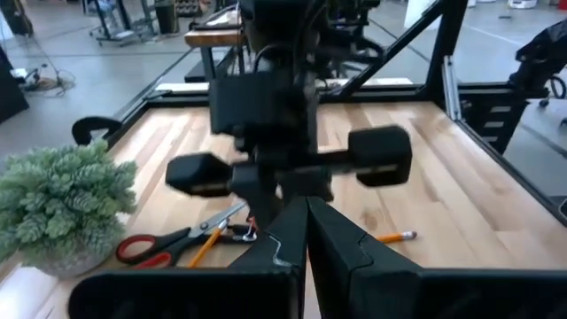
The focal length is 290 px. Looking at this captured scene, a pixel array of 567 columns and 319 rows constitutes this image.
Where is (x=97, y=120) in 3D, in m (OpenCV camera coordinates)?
(-0.389, -0.084, 0.588)

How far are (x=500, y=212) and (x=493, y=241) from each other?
0.065 meters

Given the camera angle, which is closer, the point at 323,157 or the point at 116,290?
the point at 116,290

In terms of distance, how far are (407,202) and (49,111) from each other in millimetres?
3540

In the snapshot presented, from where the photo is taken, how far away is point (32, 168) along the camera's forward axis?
0.275 meters

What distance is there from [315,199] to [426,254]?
30.5cm

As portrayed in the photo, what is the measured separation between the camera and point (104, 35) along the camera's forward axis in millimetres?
4848

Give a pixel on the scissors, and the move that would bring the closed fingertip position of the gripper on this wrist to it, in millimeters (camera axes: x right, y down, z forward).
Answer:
[168, 244], offset (-153, 82, 242)

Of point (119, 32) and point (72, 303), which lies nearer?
point (72, 303)

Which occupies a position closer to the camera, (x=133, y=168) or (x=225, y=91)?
(x=225, y=91)

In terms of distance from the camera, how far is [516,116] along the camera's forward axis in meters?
0.726

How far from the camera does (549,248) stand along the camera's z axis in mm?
344

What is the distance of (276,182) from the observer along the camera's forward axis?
0.221 m

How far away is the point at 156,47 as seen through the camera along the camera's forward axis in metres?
4.698

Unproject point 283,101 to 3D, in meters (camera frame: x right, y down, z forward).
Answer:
(-0.001, -0.037, 0.177)

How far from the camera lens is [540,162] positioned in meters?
1.934

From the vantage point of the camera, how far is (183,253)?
35.5cm

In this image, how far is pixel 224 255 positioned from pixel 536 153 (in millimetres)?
2506
